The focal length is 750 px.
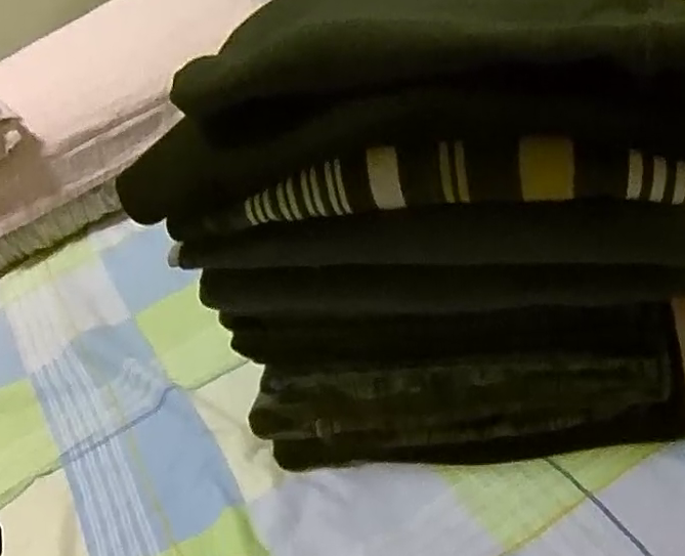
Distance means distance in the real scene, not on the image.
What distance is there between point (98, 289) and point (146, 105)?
254mm

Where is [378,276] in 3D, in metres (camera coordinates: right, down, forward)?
(0.023, -0.001, 0.495)

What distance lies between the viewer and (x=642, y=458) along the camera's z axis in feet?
1.665

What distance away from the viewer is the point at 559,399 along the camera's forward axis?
1.715 feet

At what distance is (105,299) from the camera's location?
867 mm

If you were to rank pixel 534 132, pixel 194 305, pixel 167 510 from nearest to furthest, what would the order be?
1. pixel 534 132
2. pixel 167 510
3. pixel 194 305

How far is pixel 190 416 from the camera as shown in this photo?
677mm

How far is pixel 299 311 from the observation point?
521mm

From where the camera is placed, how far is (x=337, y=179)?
45.1 cm

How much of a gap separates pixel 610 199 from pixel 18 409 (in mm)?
617

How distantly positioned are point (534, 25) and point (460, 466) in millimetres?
321

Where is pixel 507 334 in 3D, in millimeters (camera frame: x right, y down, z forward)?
(112, 38, 515)

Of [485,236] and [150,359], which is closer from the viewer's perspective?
[485,236]

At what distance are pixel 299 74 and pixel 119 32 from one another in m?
0.778

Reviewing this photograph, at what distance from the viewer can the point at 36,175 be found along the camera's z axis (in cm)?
94.7

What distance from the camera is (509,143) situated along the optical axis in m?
0.419

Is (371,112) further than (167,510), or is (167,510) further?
(167,510)

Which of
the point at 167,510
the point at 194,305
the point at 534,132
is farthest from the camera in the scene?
the point at 194,305

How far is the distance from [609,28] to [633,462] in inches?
12.04

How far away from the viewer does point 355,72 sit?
0.416 meters

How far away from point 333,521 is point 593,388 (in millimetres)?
211

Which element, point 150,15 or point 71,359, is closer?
point 71,359

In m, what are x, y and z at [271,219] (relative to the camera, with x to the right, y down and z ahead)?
(-0.044, -0.036, 0.471)
